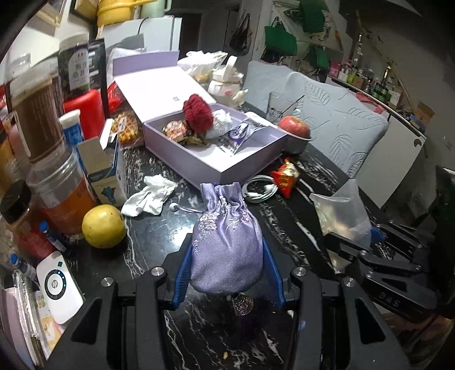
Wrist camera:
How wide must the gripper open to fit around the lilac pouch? 0.044 metres
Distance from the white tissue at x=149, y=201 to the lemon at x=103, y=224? 0.084 metres
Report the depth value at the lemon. 0.157 metres
